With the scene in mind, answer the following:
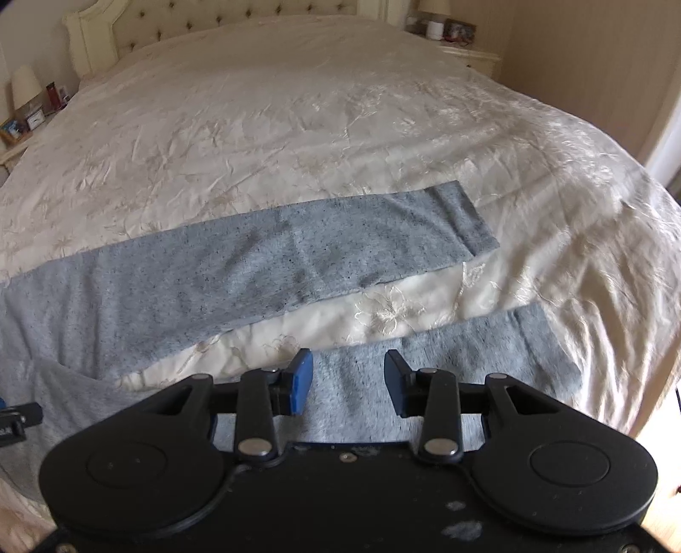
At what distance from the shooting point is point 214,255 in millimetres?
396

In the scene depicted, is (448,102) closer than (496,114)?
No

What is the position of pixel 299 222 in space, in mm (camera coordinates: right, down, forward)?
(-69, -79, 439)

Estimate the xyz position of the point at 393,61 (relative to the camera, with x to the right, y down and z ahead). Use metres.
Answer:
(0.159, -0.772, 0.926)

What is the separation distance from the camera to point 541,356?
12.71 inches

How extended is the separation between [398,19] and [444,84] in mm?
1239

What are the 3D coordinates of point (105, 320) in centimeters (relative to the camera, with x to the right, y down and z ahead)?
(-32.2, 5.6, 32.6)

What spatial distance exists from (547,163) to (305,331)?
1.627 ft

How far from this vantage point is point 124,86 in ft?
2.848

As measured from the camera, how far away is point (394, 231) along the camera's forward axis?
44.1 cm

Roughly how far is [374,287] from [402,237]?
0.095 m

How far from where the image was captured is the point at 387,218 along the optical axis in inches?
17.92

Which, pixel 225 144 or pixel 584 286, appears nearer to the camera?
pixel 584 286

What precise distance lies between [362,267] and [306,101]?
1.738 feet

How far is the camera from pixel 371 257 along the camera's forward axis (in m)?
0.411

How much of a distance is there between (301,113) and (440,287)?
1.699 ft

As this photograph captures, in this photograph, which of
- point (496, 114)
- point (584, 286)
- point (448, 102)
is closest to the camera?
point (584, 286)

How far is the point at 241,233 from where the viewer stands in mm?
422

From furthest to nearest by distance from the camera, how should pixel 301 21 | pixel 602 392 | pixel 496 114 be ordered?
pixel 301 21 → pixel 496 114 → pixel 602 392

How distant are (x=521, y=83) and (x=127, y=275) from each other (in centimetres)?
253.4

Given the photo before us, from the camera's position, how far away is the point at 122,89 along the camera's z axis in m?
0.855

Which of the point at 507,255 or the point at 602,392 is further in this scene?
the point at 507,255

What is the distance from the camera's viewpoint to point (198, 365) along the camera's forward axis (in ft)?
1.020
